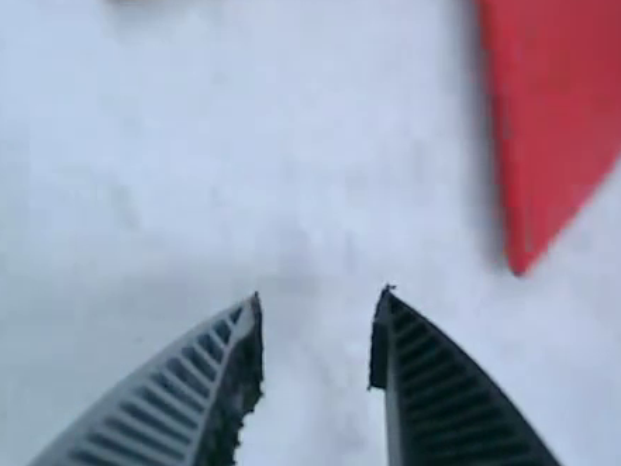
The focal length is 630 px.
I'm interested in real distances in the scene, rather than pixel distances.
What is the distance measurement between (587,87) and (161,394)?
0.108 meters

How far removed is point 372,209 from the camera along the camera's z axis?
0.144 m

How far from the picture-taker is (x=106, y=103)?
144 mm

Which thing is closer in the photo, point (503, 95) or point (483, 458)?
point (483, 458)

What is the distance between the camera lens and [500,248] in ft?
0.472

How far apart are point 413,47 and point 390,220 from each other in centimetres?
3.8

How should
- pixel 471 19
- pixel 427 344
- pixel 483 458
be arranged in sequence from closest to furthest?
pixel 483 458, pixel 427 344, pixel 471 19

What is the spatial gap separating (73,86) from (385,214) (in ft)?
0.252

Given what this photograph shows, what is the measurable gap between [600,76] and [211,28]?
0.086 m

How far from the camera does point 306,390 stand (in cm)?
15.1

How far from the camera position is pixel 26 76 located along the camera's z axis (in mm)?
144

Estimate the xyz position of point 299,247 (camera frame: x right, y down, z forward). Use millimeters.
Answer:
(-3, 3, 146)

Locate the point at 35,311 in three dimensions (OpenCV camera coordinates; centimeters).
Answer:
(-6.6, 1.9, 15.3)

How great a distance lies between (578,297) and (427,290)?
0.033m

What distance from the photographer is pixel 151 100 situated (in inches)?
5.65

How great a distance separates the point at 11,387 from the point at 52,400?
11 mm

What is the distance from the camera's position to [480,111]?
0.140m

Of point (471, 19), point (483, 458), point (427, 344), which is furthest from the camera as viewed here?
point (471, 19)

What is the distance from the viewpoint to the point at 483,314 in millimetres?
146

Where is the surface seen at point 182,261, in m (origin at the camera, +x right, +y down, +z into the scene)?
(-0.030, 0.007, 0.149)

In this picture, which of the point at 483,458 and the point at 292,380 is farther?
the point at 292,380

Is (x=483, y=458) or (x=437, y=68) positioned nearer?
(x=483, y=458)

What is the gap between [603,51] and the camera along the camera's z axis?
0.451 feet
